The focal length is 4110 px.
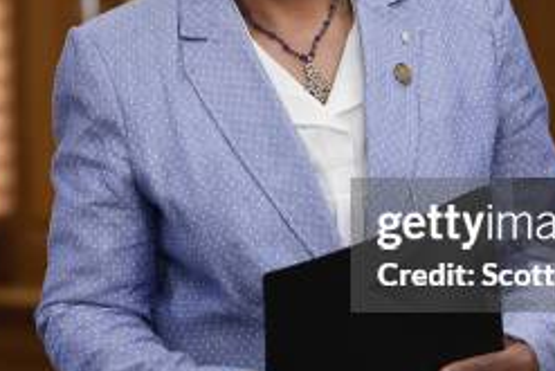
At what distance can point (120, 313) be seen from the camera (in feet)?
14.8

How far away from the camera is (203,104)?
4.53 meters

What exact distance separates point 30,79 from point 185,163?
17.6 feet

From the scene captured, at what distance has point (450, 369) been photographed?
170 inches

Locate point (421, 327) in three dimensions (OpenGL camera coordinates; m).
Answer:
(0.15, -0.15, -4.26)

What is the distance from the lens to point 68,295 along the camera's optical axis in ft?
14.8

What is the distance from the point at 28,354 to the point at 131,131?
199 inches

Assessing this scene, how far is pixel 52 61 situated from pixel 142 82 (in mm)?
5233

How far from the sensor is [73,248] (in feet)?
14.8

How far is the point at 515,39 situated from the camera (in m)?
4.74

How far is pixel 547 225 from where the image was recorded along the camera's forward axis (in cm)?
466

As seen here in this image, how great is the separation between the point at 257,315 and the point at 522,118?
451mm

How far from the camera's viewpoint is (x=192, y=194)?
4446 millimetres

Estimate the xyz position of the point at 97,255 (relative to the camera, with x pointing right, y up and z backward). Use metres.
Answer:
(-0.20, -0.08, -4.47)

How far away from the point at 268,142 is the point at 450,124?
0.69 ft

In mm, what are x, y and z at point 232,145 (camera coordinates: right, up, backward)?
(-49, 44, -4473)

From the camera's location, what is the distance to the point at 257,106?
178 inches

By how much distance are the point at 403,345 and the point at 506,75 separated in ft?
1.74
